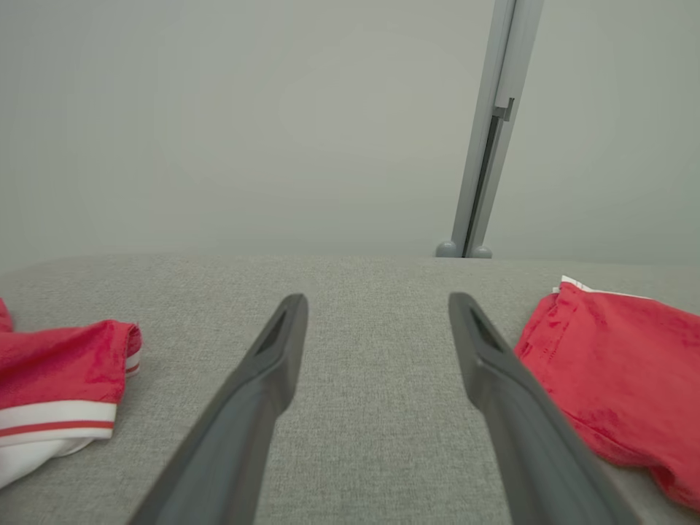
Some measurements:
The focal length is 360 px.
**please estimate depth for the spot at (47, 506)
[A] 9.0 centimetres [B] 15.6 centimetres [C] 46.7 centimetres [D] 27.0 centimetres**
B

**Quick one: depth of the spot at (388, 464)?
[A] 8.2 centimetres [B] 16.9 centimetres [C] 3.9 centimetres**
B

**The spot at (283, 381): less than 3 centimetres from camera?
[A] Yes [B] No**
B

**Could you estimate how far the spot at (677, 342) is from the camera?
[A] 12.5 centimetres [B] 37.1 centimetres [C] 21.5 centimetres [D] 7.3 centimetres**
C

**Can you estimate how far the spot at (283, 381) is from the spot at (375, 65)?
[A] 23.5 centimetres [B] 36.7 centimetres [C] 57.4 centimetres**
C

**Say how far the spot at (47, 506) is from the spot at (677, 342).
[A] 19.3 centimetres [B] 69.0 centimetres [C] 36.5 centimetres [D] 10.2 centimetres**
C

